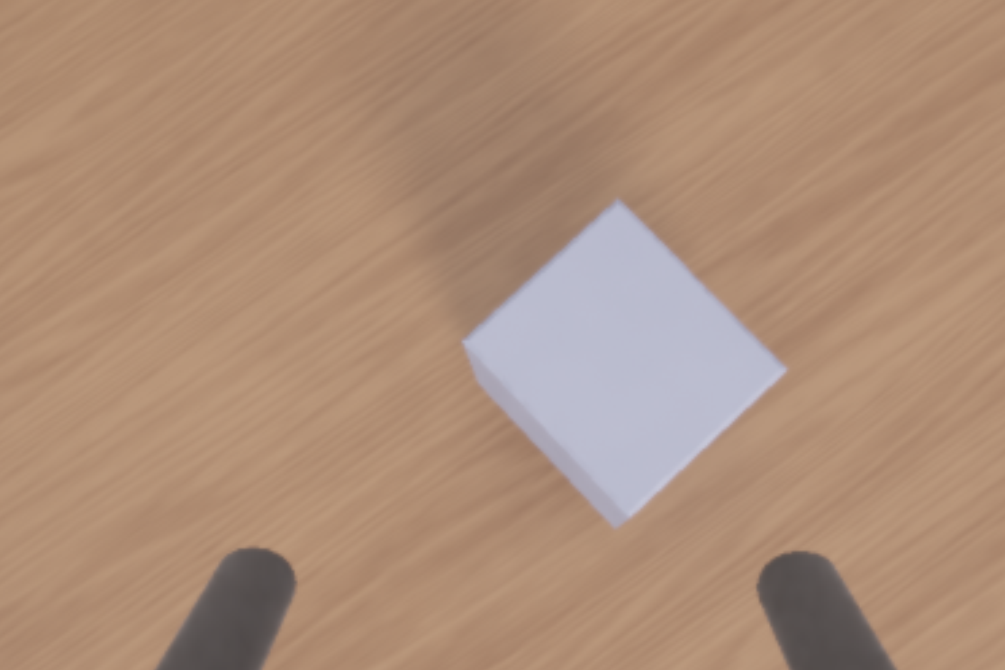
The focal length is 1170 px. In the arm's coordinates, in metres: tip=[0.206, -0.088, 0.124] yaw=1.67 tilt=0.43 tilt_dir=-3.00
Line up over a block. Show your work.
Block: pixel (620, 363)
Where the gripper would land: (539, 576)
Offset right in the image: about 0.020 m
Offset up in the image: about 0.050 m
Image right, in the arm's axes = (cos(yaw), sin(yaw)) = (cos(1.67), sin(1.67)) = (-0.099, 0.995)
Image up, in the arm's axes = (-sin(yaw), cos(yaw)) = (-0.995, -0.099)
Move = offset right * image right + offset up * image up = 0.020 * (-0.099, 0.995) + 0.050 * (-0.995, -0.099) = (-0.052, 0.015) m
Target = tip + move = (0.206, -0.088) + (-0.052, 0.015) = (0.154, -0.073) m
Length of the move = sqrt((-0.052)^2 + 0.015^2) = 0.054 m
Lined up before moving (within 0.02 m)? 0.054 >= 0.02, so no
